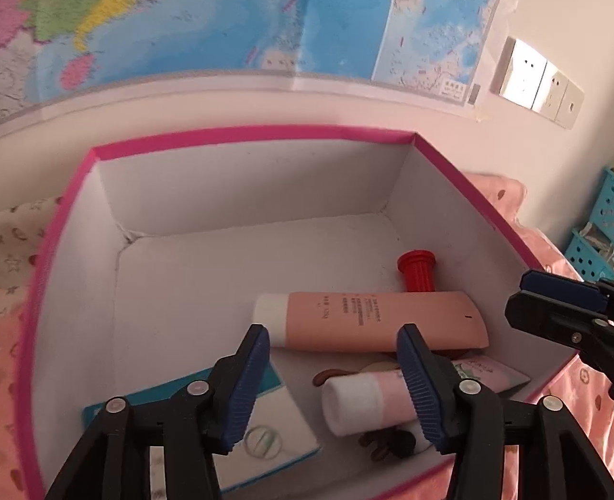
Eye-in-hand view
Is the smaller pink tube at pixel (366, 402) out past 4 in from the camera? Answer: yes
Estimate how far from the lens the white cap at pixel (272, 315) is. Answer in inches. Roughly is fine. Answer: Roughly 8 in from the viewpoint.
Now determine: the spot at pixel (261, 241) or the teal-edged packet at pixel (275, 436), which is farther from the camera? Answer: The spot at pixel (261, 241) is further.
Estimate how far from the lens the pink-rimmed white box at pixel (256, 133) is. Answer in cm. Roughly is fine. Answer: About 22 cm from the camera.
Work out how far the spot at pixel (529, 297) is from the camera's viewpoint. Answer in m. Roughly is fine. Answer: Its depth is about 0.10 m.
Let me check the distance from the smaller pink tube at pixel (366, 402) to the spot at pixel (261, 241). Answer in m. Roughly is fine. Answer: ~0.18 m
